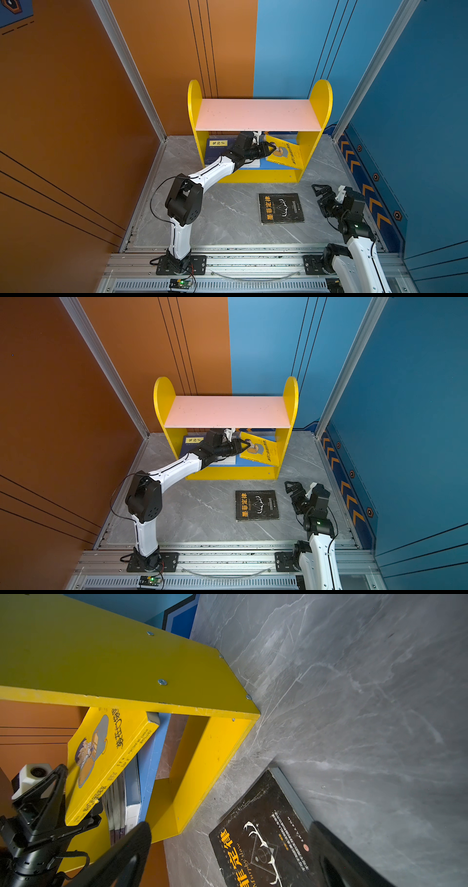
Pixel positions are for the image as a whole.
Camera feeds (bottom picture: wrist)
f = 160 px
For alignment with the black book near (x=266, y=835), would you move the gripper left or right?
right
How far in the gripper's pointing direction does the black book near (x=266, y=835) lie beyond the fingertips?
8.0 cm
